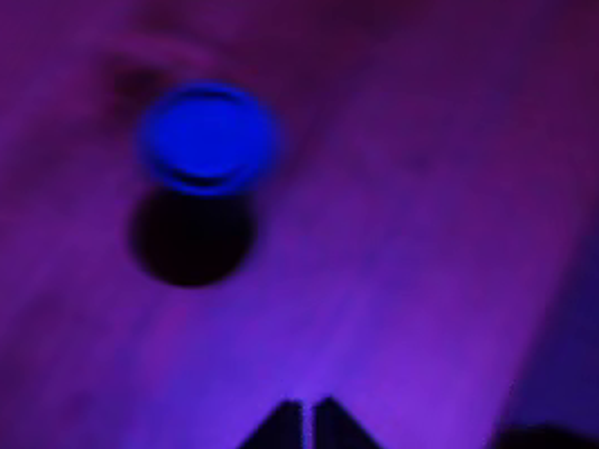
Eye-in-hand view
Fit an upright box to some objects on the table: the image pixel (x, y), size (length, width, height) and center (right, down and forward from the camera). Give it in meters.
dark cup: [205, 147]; [0.043, 0.036, 0.040]; [-0.028, -0.011, 0.291] m

